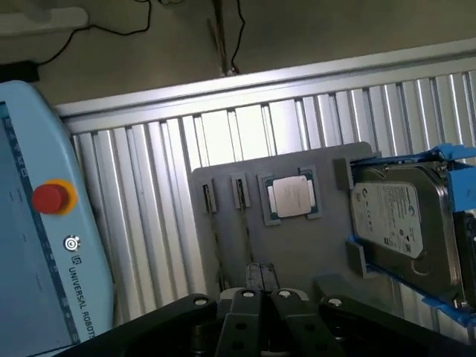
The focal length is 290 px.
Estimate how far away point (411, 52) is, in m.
0.340
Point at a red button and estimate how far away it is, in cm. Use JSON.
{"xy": [50, 198], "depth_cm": 27.7}
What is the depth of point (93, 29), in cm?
119.3
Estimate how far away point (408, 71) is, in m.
0.343
